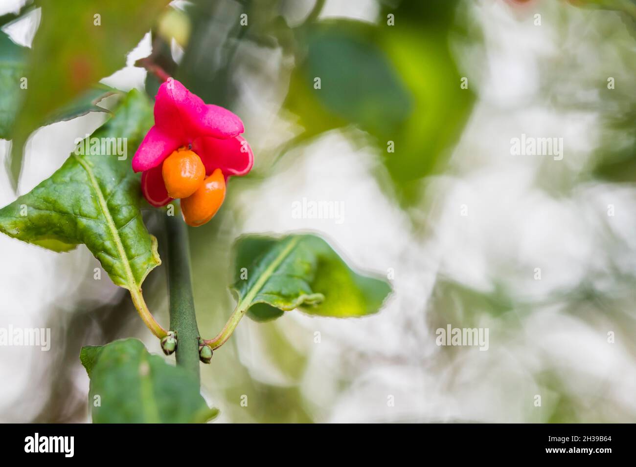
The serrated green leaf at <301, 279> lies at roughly 0.114 metres from the camera.
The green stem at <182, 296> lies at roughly 0.102 metres from the camera.
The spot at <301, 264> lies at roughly 0.116 metres from the camera.
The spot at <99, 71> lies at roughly 0.103 metres from the camera.
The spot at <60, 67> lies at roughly 0.101 metres from the camera.
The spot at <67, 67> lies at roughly 0.101 metres from the camera.
